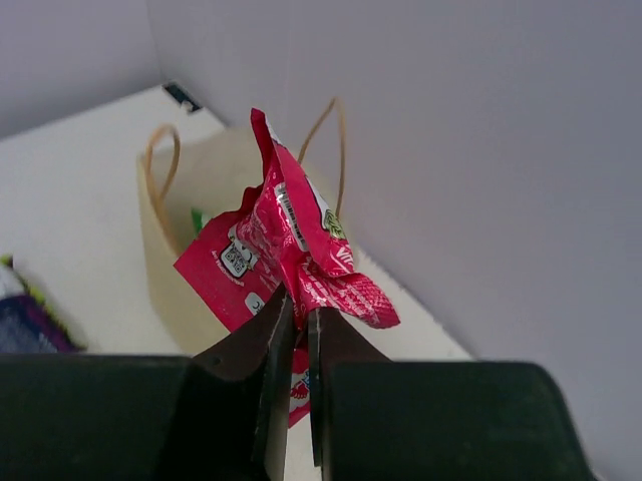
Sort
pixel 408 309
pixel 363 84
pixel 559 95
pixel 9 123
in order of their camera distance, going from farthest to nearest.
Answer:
pixel 9 123 > pixel 408 309 > pixel 363 84 > pixel 559 95

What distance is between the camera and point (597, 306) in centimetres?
39.4

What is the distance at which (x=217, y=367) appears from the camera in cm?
7.1

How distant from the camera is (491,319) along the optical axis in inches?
20.46

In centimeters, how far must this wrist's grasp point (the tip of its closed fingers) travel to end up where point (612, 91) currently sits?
30.5

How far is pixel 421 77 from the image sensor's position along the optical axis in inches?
16.46

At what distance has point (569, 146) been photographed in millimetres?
340

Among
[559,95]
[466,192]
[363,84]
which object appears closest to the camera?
[559,95]

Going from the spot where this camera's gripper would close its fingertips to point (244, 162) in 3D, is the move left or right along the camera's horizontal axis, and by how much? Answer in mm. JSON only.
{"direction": "left", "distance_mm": 78}

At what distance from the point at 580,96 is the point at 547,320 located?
0.252m

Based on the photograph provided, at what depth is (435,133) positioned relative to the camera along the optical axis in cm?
44.2

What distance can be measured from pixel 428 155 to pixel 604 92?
0.618 ft

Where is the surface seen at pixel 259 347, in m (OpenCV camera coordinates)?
(-0.013, 0.022, 0.084)

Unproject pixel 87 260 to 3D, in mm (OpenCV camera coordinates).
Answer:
(-348, 20, 580)

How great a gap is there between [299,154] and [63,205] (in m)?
0.390

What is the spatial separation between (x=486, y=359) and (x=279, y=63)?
0.531m

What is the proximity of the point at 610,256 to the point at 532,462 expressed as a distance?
16.34 inches

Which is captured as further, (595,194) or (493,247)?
(493,247)

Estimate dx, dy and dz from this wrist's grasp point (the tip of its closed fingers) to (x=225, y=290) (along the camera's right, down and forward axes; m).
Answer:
(-0.037, 0.003, 0.026)

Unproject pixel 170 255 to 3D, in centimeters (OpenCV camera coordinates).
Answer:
(-11.8, 0.7, 30.5)

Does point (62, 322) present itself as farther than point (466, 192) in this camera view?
Yes

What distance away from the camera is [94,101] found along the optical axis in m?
0.808

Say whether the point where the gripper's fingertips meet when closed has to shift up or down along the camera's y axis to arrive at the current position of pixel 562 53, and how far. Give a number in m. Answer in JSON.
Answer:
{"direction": "up", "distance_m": 0.171}

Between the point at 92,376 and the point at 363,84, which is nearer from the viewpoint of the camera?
the point at 92,376

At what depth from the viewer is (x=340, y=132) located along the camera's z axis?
1.848 feet

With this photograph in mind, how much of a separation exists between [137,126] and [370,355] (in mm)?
814

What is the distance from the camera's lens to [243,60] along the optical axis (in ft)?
2.109
